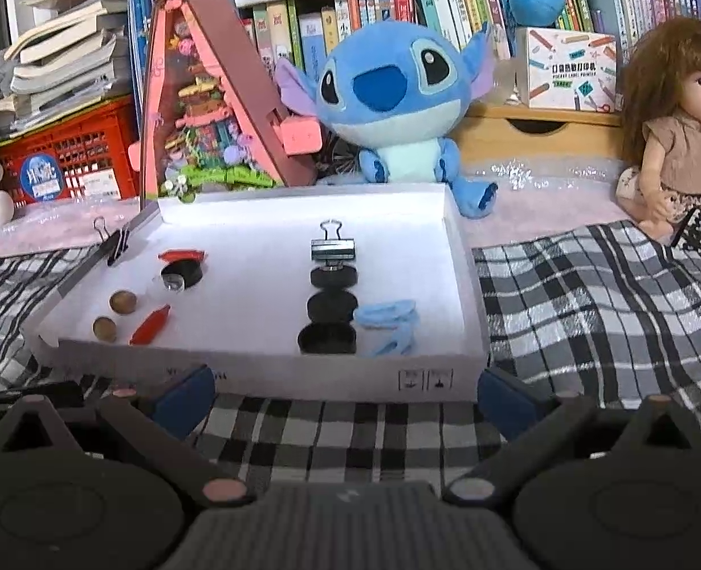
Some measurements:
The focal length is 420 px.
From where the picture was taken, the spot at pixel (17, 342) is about 10 inches away.
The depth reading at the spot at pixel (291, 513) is 2 inches.
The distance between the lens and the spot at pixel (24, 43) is 15 inches.
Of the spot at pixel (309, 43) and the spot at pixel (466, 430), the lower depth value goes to the spot at pixel (466, 430).
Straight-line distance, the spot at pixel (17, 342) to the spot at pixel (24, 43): 17 inches.
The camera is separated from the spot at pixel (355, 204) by 15 inches.
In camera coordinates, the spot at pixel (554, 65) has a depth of 16 inches.
